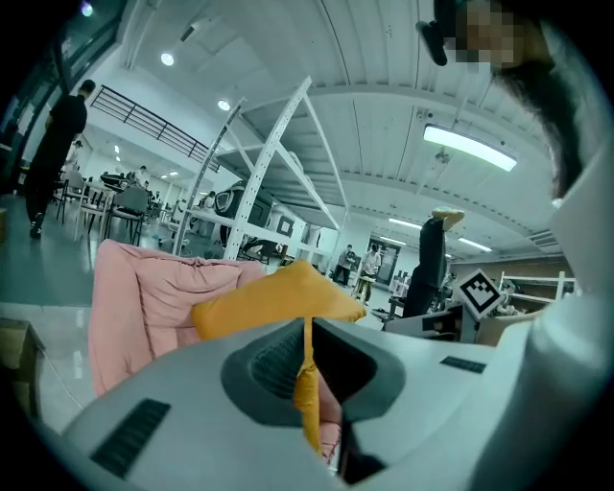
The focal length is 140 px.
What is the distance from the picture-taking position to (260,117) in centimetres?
85.9

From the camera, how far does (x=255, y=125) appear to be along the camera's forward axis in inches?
37.64

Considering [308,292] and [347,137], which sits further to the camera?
[347,137]

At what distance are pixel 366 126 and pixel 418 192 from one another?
1.552 meters

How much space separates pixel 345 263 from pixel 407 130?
4008 mm

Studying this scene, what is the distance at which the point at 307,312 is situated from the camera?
0.407 m

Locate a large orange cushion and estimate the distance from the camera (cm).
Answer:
[269, 297], 44.0 cm

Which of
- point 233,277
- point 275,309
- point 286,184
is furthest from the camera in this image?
point 286,184

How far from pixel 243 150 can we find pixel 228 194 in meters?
0.249

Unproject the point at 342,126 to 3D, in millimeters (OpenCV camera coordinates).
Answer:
(503, -1800, 1746)

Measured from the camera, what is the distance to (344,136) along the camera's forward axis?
1.947 meters

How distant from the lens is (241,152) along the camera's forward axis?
62.5cm

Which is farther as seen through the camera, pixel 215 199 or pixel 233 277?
pixel 215 199

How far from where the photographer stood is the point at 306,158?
51.37 inches

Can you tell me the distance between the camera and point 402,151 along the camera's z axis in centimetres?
176.3

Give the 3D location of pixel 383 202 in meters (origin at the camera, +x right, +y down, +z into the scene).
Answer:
(2.141, -1.273, 3.760)

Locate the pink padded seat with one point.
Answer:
(144, 297)

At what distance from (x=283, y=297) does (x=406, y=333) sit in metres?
0.350

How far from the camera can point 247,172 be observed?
1.019 m
